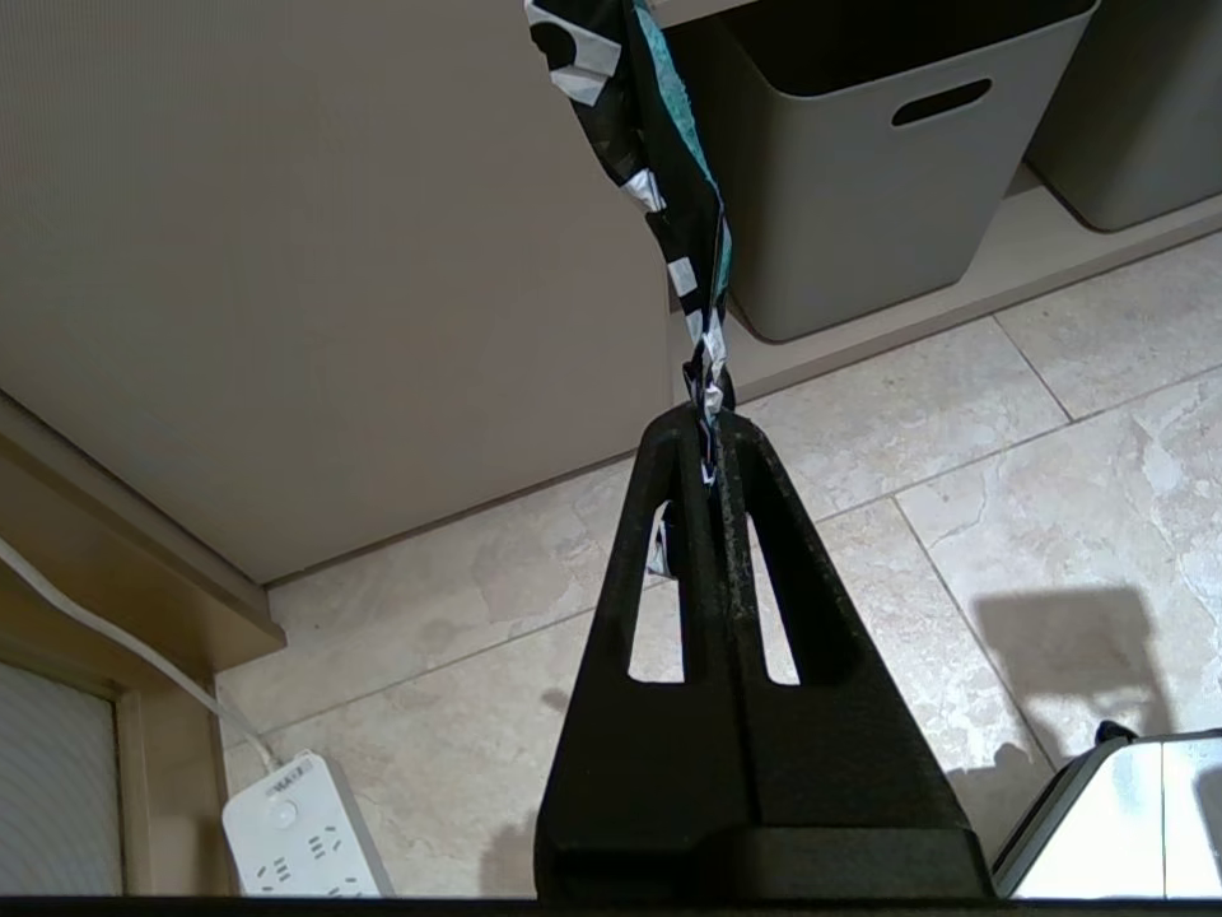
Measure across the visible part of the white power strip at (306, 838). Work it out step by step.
Real span ≈ 9.5 cm
Endpoints: (236, 866), (361, 818)
Apparent span = √((361 − 236)² + (866 − 818)²) = 134 px
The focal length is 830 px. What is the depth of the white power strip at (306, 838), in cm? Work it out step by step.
Depth = focal length × real span ÷ apparent span = 830 × 9.5 ÷ 134 = 58.8 cm
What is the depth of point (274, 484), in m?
0.612
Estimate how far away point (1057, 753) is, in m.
0.641
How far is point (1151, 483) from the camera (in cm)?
73.8
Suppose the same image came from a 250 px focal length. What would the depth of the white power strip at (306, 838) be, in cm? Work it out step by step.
Depth = focal length × real span ÷ apparent span = 250 × 9.5 ÷ 134 = 17.7 cm
